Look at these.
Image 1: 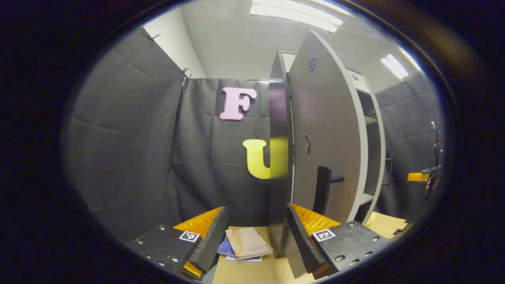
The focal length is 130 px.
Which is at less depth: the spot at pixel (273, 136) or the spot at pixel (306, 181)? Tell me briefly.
The spot at pixel (306, 181) is closer to the camera.
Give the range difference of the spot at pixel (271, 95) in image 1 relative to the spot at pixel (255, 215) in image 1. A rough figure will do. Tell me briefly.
That's about -169 millimetres.
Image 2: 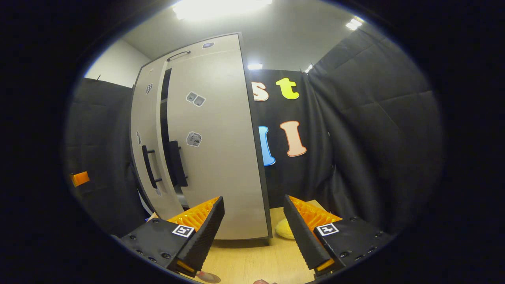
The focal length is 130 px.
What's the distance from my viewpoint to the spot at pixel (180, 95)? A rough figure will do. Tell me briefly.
The spot at pixel (180, 95) sits about 317 millimetres away.
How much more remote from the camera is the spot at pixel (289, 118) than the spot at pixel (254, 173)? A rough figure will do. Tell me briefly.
Looks like 659 millimetres.
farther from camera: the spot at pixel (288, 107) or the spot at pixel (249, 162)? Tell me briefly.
The spot at pixel (288, 107) is further away.
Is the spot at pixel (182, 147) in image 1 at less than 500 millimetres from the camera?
Nope
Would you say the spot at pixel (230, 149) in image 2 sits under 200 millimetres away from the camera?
Nope
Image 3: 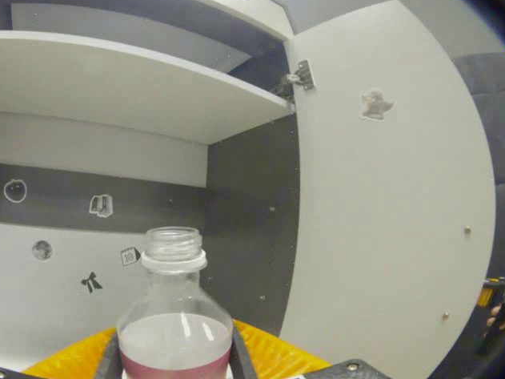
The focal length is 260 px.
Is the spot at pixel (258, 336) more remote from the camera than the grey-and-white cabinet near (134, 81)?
Nope
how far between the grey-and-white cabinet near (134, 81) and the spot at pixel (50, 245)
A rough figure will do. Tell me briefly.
The distance is about 357 millimetres.
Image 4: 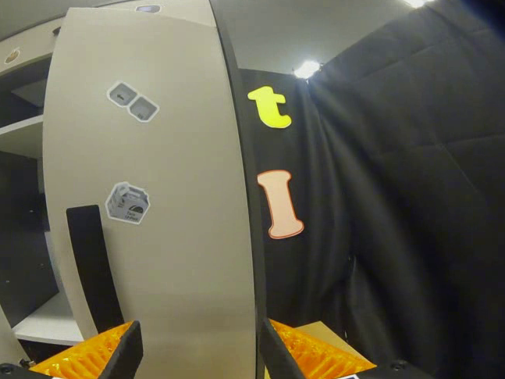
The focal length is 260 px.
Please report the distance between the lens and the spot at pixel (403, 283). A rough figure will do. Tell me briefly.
It's about 772 millimetres away.
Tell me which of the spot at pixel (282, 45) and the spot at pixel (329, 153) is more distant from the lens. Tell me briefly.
Looks like the spot at pixel (282, 45).
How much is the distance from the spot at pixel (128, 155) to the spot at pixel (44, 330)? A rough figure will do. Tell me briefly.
My estimate is 382 millimetres.
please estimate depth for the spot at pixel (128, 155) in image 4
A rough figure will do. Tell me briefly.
Around 290 millimetres.
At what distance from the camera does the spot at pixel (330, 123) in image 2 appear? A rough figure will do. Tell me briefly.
That's 898 millimetres.
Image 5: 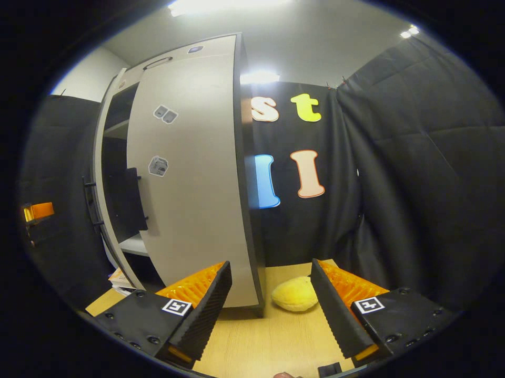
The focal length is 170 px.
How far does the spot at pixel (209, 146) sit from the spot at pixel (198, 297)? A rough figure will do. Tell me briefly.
It's about 300 millimetres.
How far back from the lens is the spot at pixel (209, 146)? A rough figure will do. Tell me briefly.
About 319 millimetres from the camera.
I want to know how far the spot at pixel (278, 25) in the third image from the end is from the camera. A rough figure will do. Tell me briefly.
Close to 402 millimetres.
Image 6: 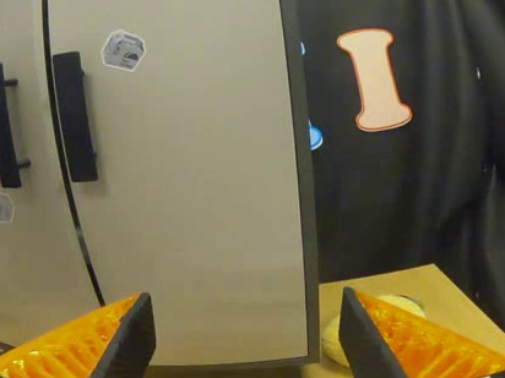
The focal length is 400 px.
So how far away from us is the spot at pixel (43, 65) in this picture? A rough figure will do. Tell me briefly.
I'd say 369 millimetres.
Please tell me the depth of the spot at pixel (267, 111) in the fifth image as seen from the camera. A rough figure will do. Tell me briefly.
Roughly 939 millimetres.
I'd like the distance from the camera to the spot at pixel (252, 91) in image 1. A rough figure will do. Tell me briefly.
Roughly 1035 millimetres.
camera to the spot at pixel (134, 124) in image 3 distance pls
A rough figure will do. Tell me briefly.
452 millimetres.
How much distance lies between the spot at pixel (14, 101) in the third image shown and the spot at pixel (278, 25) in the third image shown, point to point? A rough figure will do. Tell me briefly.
Around 510 millimetres, point to point.
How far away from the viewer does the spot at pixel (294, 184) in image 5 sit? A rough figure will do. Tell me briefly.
933 millimetres from the camera.
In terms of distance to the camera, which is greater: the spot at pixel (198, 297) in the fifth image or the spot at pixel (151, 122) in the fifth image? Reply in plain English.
Looks like the spot at pixel (151, 122) in the fifth image.
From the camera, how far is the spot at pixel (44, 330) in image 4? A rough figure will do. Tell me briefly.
Somewhere near 242 millimetres.
